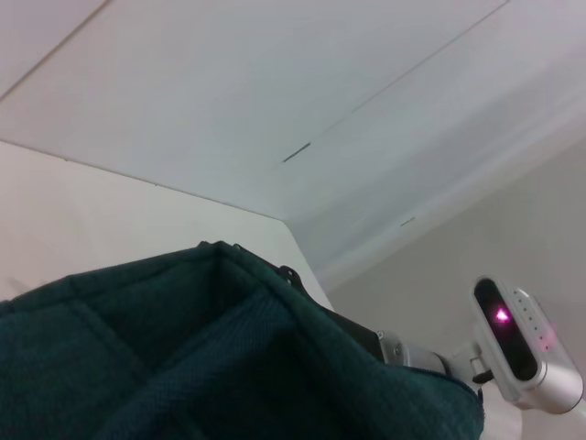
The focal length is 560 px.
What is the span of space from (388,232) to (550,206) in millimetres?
500

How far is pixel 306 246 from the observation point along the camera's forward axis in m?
1.14

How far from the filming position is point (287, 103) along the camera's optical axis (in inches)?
23.18

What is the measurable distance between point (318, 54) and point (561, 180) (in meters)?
1.22

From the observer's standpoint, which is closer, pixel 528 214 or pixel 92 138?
pixel 92 138

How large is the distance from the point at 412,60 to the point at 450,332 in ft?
3.62

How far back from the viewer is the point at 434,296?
1.59 metres

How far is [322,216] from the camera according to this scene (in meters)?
1.02

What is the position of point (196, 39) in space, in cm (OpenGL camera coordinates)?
(-7.1, 14.3, -43.9)

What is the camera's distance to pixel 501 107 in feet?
3.10

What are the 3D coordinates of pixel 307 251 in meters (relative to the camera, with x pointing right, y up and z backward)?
(0.042, -0.062, -1.176)

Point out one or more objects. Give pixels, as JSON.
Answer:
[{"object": "bag fabric", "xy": [184, 368]}]

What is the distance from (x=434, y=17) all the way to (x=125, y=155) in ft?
1.12

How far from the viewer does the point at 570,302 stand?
1530mm

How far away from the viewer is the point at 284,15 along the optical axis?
0.46 meters

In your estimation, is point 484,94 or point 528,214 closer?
point 484,94

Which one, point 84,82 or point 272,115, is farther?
point 272,115

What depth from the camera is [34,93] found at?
409 millimetres
